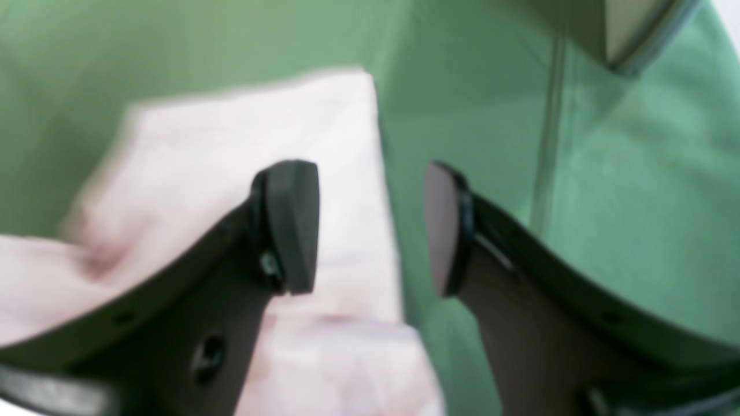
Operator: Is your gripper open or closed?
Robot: Open
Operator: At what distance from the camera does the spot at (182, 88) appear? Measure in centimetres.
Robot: 26.1
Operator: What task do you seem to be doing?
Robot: Handling or folding fabric
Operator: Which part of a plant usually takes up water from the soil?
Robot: The roots
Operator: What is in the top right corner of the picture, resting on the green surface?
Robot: It is part of a pale, boxy object with a dark edge.
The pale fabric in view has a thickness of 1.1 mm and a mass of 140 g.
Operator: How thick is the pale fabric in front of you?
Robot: The pale fabric is 1.1 mm thick.
